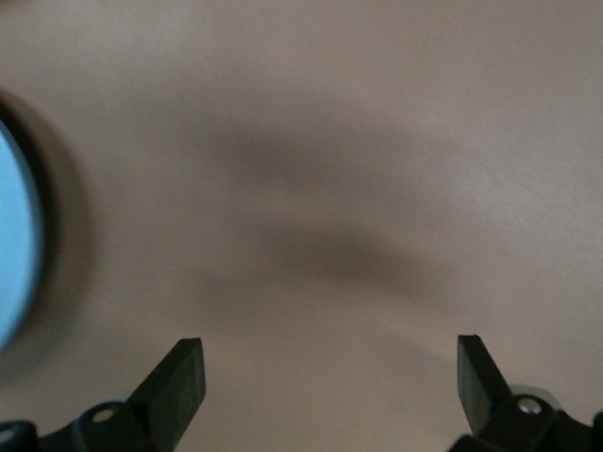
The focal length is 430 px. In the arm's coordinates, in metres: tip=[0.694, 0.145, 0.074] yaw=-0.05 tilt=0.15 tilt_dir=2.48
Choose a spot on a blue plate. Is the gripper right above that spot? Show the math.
Blue plate: at (20, 207)
Spot straight below the gripper: (355, 288)
Offset right in the picture ≈ -0.197 m
Offset up in the picture ≈ 0.047 m
Picture right, in the arm's axes = (cos(yaw), sin(yaw)) = (cos(-0.05), sin(-0.05)) = (0.999, -0.050)
Picture up, in the arm's axes = (-sin(yaw), cos(yaw)) = (0.050, 0.999)
Move = offset right · picture right + offset up · picture up = -0.197 · (0.999, -0.050) + 0.047 · (0.050, 0.999) = (-0.194, 0.057) m
New position = tip + move = (0.694, 0.145) + (-0.194, 0.057) = (0.500, 0.202) m
Length of the move = √((-0.194)² + 0.057²) = 0.202 m
Lined up (within 0.02 m)? 0.202 ≥ 0.02, so no
